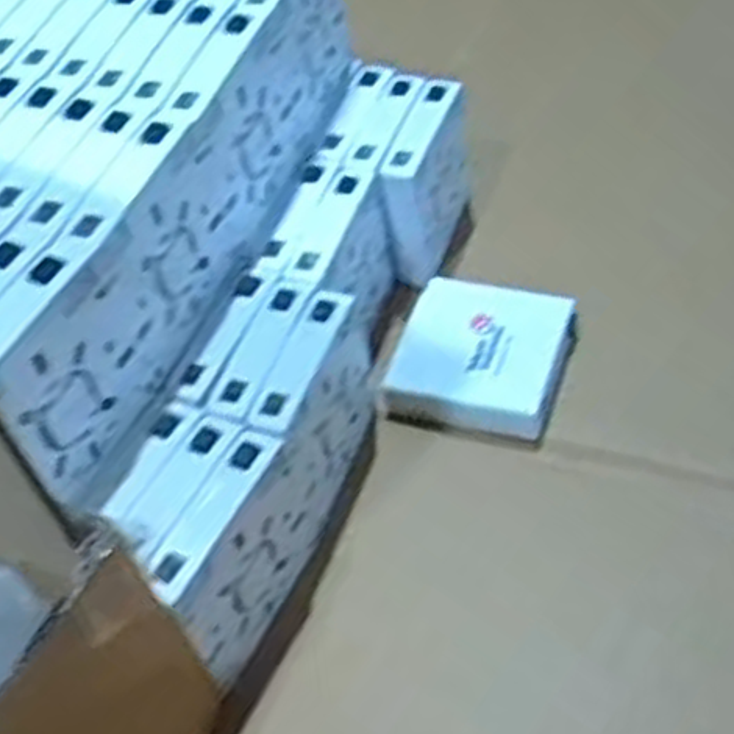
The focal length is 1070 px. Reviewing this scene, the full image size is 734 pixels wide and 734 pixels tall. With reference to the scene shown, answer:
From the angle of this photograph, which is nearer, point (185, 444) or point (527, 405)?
point (185, 444)

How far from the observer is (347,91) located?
2.035 feet

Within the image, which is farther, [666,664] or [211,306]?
[211,306]

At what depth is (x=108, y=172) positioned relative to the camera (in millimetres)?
459

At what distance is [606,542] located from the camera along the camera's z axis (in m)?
0.512

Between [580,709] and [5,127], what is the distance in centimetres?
36.0

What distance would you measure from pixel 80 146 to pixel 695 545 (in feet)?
1.090

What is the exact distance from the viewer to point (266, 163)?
1.808 ft

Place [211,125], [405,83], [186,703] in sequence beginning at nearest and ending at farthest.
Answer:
1. [186,703]
2. [211,125]
3. [405,83]

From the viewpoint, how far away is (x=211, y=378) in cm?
49.5

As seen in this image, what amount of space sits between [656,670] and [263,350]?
23.1cm

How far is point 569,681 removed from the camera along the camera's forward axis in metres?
0.467

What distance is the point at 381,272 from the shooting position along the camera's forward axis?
1.978ft

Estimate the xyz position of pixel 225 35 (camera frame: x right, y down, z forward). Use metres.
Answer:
(-0.067, -0.159, 0.518)

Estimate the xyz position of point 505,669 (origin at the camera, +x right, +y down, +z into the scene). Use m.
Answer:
(0.062, 0.135, 0.473)

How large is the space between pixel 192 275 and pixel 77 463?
10.3cm

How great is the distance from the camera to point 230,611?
1.547 ft

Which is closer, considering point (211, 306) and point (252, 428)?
point (252, 428)

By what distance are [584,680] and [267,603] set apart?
14.9 cm

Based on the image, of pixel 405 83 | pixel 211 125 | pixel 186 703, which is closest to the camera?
pixel 186 703

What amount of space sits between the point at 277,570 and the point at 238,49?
246 mm

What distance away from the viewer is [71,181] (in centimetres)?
45.7

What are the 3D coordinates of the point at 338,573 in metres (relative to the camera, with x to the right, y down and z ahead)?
(-0.013, 0.099, 0.516)
